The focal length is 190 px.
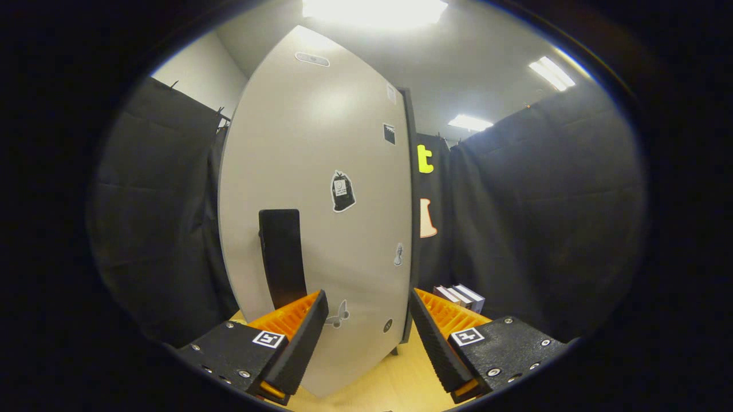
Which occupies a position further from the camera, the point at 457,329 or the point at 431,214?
the point at 431,214

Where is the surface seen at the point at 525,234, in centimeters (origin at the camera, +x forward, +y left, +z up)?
(76.2, -84.7, -13.4)

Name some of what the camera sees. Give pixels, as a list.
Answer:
- table (395, 381)
- cabinet door (320, 188)

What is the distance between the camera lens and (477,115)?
7.892ft

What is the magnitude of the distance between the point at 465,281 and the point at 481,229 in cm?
42.1

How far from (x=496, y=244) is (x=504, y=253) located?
96 mm

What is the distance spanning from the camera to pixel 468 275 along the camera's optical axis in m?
1.093

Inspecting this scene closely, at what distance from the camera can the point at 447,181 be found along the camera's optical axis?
1.411m

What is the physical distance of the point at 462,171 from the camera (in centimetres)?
133.7

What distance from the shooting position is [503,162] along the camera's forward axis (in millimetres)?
930

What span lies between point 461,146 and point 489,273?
1153 millimetres

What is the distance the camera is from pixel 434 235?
1.300 m

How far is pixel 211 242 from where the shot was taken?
0.717 m

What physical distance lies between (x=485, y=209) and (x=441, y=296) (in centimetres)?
81.2

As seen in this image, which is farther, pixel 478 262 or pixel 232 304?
pixel 478 262

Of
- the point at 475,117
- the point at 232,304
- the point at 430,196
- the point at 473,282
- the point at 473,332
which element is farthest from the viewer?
the point at 475,117

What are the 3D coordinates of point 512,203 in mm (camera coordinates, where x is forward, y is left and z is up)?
(877, -830, 68)

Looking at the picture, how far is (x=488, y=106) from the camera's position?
2.012 meters
